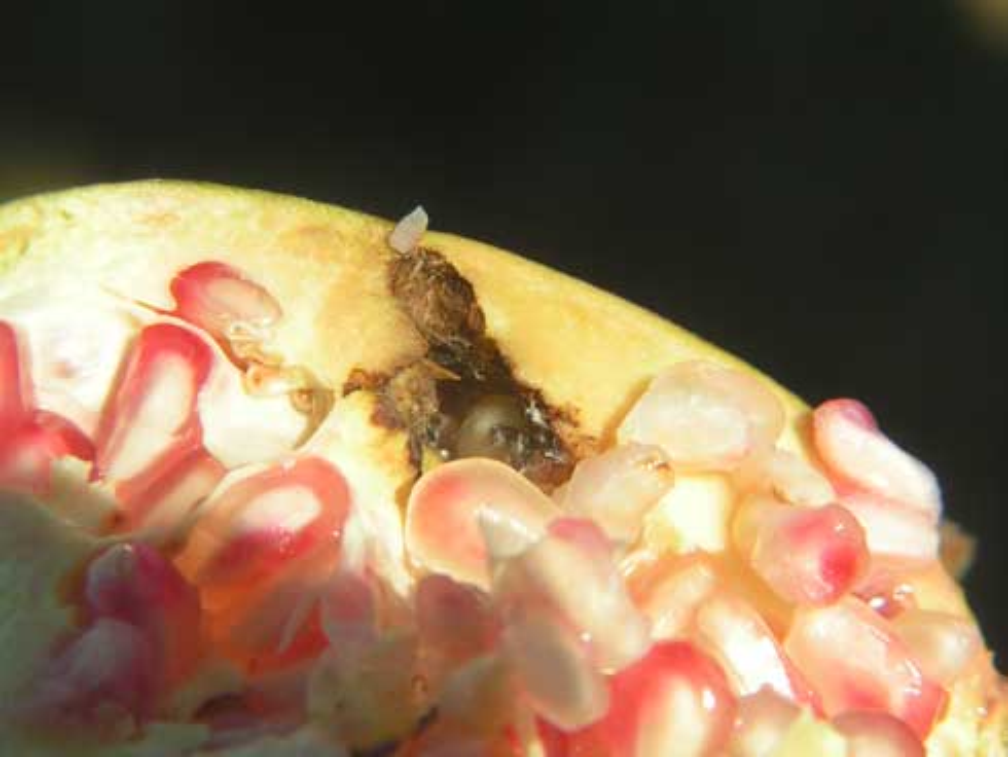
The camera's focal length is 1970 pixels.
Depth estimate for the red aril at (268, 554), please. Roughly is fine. ~11cm.
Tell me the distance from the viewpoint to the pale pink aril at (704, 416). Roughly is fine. ~12cm.
